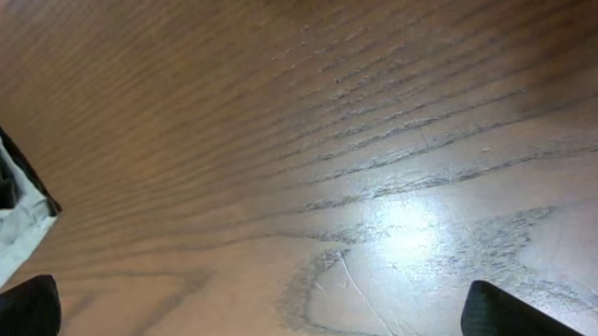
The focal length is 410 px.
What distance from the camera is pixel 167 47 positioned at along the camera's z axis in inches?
6.98

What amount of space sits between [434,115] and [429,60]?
1.9 centimetres

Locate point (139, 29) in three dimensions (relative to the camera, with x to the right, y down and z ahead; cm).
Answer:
(-7.3, -6.3, 17.9)

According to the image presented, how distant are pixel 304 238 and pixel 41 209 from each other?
0.610 ft

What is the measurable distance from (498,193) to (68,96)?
21.0 cm

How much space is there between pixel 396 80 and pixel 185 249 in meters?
0.142

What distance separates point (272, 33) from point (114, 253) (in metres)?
0.172

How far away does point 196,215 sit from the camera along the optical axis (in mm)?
207

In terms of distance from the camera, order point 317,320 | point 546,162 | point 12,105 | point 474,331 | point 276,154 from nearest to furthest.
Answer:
point 474,331
point 546,162
point 276,154
point 317,320
point 12,105

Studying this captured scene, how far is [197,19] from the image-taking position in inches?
6.56

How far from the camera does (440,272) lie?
0.545 ft

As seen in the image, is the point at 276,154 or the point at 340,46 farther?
the point at 276,154

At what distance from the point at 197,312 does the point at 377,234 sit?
12.3cm

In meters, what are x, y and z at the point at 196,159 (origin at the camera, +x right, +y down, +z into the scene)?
(-0.049, -0.004, 0.194)

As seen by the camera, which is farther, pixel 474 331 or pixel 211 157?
pixel 211 157

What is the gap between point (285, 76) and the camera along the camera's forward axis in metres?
0.161

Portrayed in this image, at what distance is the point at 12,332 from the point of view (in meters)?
0.074

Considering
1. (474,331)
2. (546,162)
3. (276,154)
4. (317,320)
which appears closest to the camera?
(474,331)

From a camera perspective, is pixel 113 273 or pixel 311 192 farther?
pixel 113 273

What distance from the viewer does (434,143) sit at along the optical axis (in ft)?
0.489

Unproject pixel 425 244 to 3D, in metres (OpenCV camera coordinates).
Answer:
(0.049, 0.030, 0.164)

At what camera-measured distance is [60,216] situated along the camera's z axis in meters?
0.256

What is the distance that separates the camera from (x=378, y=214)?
167mm
